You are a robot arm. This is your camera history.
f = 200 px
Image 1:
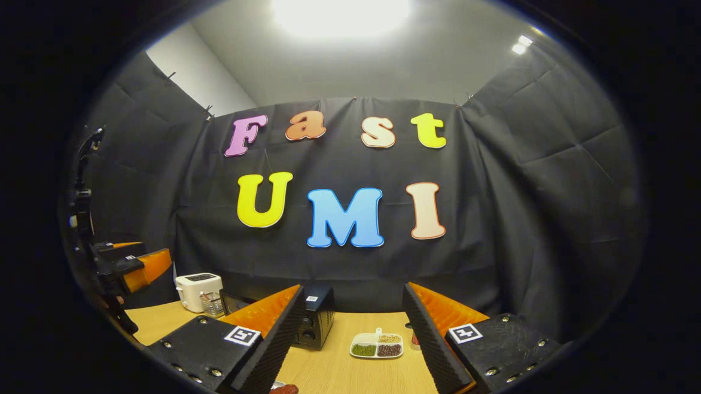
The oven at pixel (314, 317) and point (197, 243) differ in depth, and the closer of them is the oven at pixel (314, 317).
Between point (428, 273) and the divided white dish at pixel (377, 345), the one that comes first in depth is the divided white dish at pixel (377, 345).
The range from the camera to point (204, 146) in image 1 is 93.6cm.
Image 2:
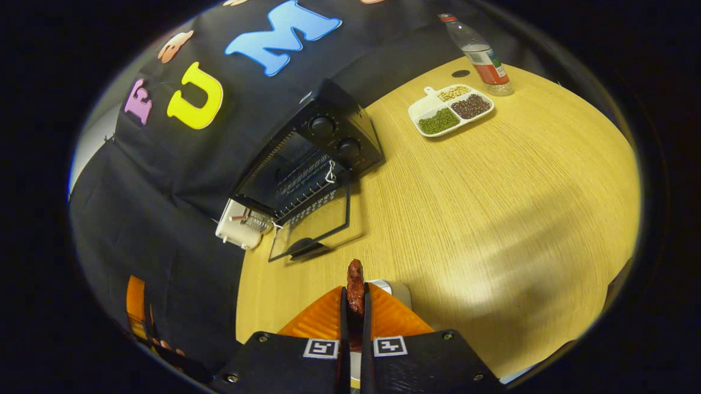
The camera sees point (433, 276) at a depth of 17.7cm.
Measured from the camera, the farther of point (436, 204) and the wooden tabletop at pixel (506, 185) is point (436, 204).
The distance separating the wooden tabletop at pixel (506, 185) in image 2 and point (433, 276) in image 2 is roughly 14.4cm.
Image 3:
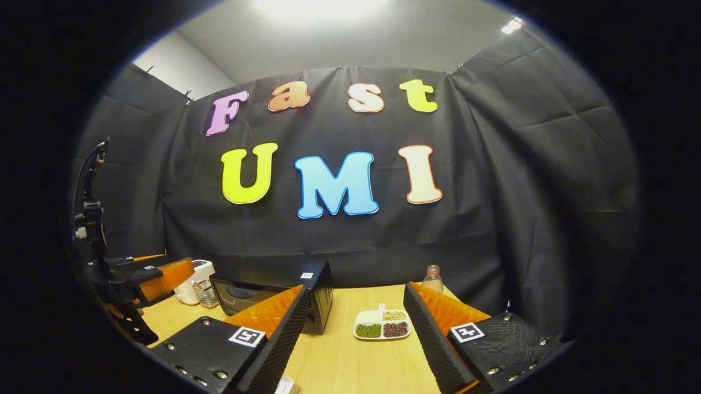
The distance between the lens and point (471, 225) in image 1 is 73.3cm.
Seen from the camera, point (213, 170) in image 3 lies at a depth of 78.4cm.
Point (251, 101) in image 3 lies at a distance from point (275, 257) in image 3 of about 92.0cm.
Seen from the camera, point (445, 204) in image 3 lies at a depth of 72.8cm.
